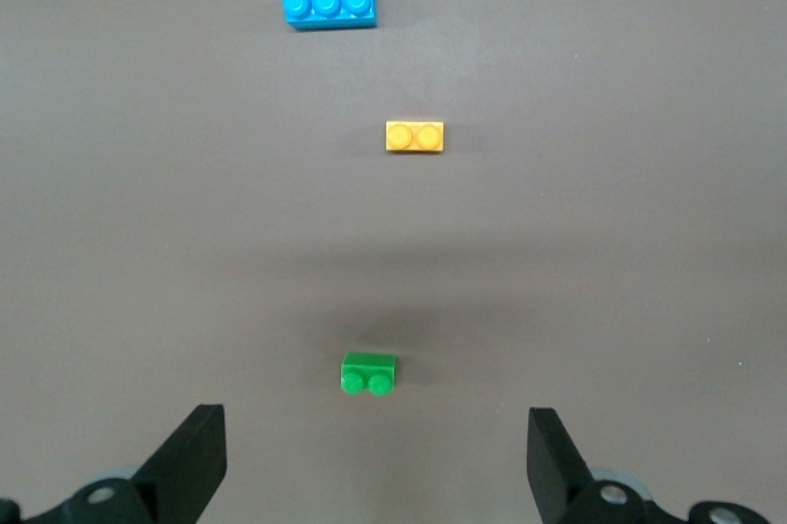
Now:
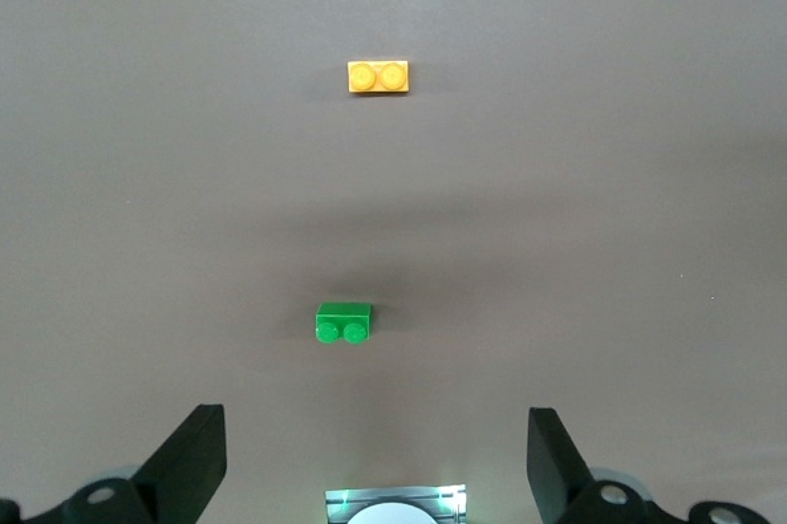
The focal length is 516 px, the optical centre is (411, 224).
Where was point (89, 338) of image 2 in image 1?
[117, 378]
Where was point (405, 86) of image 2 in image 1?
[440, 146]
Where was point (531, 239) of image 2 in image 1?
[557, 297]
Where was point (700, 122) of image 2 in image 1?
[726, 189]
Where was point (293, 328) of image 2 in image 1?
[318, 376]
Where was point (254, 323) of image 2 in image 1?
[279, 369]
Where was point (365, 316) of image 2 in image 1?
[390, 368]
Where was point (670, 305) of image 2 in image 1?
[697, 370]
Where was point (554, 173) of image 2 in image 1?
[581, 233]
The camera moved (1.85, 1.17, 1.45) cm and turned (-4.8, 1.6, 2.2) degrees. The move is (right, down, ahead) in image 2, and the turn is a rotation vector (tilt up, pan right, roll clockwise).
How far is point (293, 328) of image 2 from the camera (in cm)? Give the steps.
Same point in image 1: (318, 376)
Lens distortion: small
Corrected for the turn = (318, 376) rotated by (4.8, -1.6, -2.2) degrees = (310, 334)
Disparity in x = 310 − 293 = 17 px
Pixels from centre = 310 − 411 = -101 px
Depth = (focal length × move right − pixels from centre × move ahead) / disparity = (516 × 1.85 − (-101) × 1.45) / 17 = (954.6 − (-146.45)) / 17 = 1101.05 / 17 = 64.8 cm
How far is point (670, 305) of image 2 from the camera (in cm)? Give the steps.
Same point in image 1: (697, 370)
Lens distortion: small
Corrected for the turn = (697, 370) rotated by (4.8, -1.6, -2.2) degrees = (678, 312)
Disparity in x = 678 − 670 = 8 px, too small to triangulate
Estimated depth ≈ 64.7 cm
